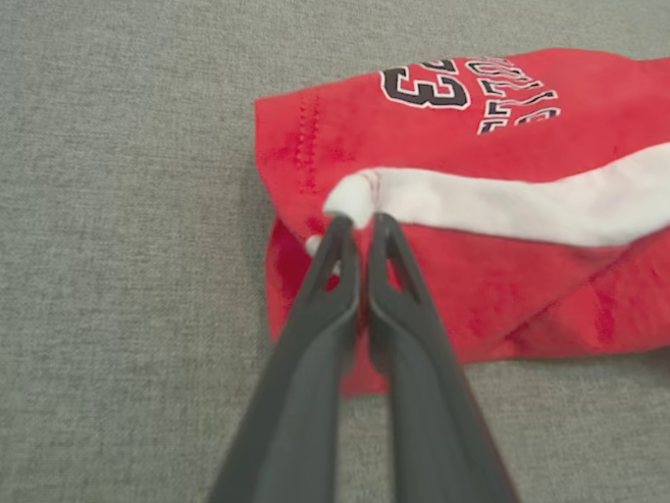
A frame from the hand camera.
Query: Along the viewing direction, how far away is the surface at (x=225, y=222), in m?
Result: I'd estimate 0.152 m.
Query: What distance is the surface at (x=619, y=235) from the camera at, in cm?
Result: Close to 12.1 cm.
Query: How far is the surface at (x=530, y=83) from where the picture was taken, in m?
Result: Approximately 0.172 m.
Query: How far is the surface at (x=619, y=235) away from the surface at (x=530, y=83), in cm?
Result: Approximately 7.7 cm.
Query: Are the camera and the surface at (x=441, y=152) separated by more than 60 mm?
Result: yes
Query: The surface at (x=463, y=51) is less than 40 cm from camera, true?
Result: yes
